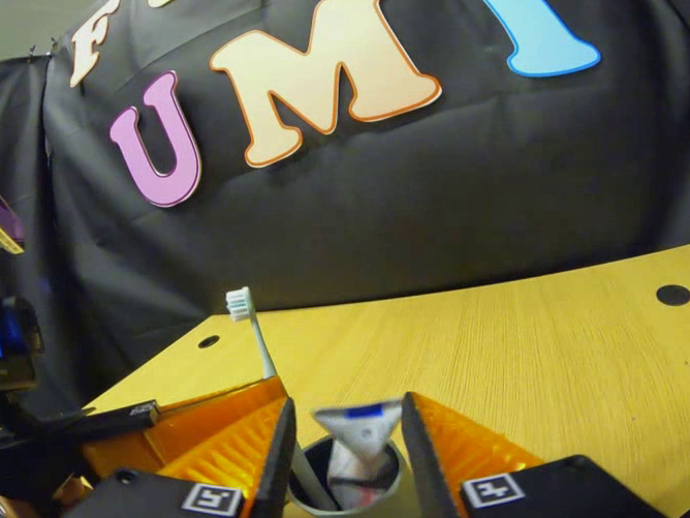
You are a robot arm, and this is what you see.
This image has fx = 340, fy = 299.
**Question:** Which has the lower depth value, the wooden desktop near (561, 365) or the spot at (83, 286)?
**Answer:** wooden desktop near (561, 365)

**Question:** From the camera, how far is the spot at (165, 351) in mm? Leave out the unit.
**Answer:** 645

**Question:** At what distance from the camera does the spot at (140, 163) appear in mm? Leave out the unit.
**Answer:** 594

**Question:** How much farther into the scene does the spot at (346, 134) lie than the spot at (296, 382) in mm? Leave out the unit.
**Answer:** 95

